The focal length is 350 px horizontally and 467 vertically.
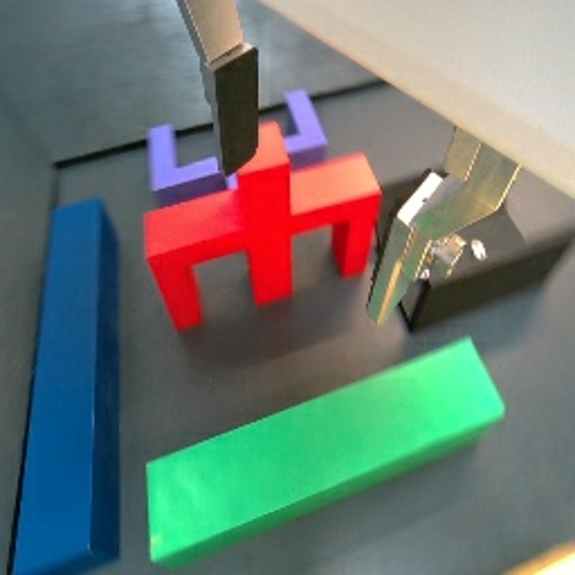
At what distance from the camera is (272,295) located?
0.28m

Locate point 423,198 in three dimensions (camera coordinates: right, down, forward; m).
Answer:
(0.046, -0.022, 0.114)

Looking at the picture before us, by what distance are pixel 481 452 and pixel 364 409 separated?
8.8 cm

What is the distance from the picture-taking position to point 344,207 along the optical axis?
0.771ft

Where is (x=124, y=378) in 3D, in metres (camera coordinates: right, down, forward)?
(-0.113, 0.048, 0.254)

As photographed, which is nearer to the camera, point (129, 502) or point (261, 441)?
point (261, 441)

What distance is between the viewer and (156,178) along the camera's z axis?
301 millimetres

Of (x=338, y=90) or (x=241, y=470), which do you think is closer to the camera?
(x=241, y=470)

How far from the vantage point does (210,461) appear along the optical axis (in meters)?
0.19

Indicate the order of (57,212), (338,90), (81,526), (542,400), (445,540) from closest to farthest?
(81,526) → (445,540) → (542,400) → (57,212) → (338,90)

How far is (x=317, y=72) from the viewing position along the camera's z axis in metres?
0.38

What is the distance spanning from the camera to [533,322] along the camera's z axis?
0.26 metres

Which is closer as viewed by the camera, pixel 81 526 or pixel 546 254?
pixel 81 526

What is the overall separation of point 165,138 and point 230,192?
12.8 cm

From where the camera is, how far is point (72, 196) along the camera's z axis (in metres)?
0.34

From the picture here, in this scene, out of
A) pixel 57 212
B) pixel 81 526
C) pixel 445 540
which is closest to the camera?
pixel 81 526

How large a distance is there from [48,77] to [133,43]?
8.5 cm

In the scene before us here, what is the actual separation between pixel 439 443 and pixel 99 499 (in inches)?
7.48

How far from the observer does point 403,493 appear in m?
0.21

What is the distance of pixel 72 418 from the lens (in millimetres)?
202

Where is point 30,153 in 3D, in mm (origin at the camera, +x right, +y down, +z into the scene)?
(-241, -98, 335)

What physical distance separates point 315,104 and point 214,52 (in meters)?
0.27

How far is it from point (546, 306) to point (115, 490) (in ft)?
1.06
